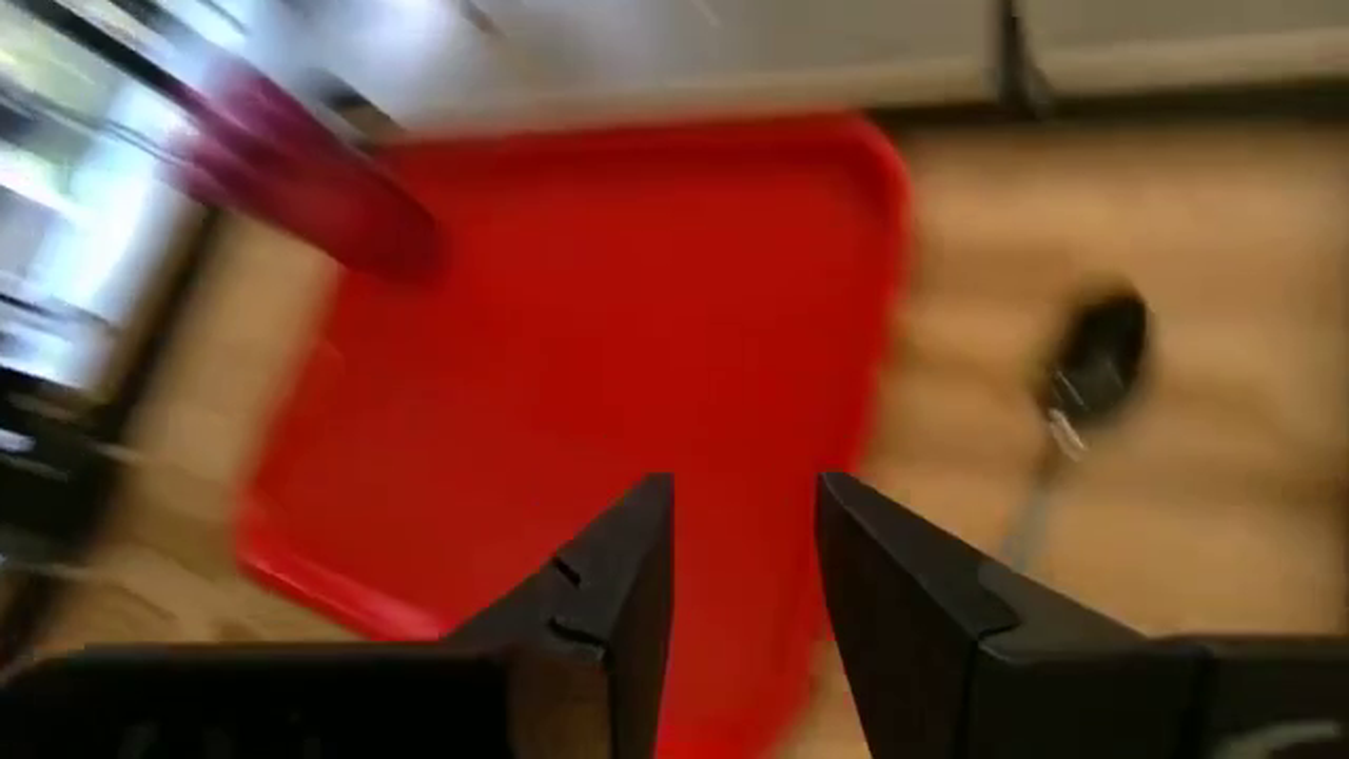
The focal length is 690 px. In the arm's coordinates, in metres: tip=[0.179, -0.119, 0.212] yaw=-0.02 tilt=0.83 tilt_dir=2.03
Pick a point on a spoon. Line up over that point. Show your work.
Spoon: pixel (1092, 372)
Going straight down, the gripper lands at: (946, 586)
Offset right in the picture ≈ 0.071 m
Offset up in the picture ≈ 0.084 m
Picture right, in the arm's axes = (cos(yaw), sin(yaw)) = (cos(-0.02), sin(-0.02)) = (1.000, -0.020)
Picture up, in the arm's axes = (-sin(yaw), cos(yaw)) = (0.020, 1.000)
Move = offset right × picture right + offset up × picture up = 0.071 × (1.000, -0.020) + 0.084 × (0.020, 1.000) = (0.073, 0.083) m
Target = tip + move = (0.179, -0.119) + (0.073, 0.083) = (0.252, -0.036) m
Length of the move = √(0.073² + 0.083²) = 0.111 m
Lined up before moving (within 0.02 m)? 0.111 ≥ 0.02, so no
